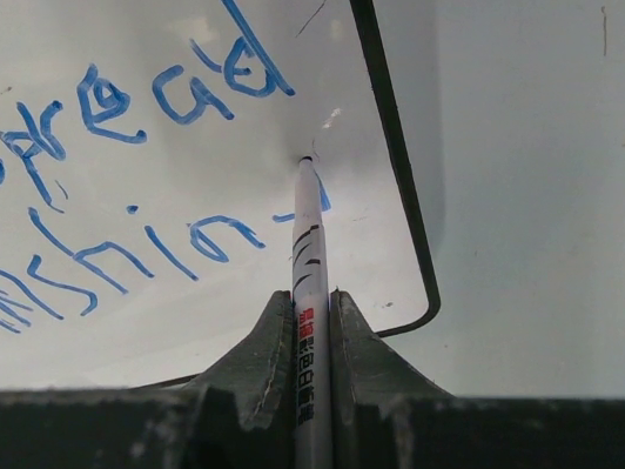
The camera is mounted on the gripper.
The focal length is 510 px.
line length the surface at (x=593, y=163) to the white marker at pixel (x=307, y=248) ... 19.5 cm
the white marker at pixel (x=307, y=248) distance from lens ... 14.5 cm
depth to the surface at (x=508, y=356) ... 27.2 cm
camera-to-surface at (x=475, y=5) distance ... 27.0 cm
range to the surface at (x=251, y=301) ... 22.7 cm
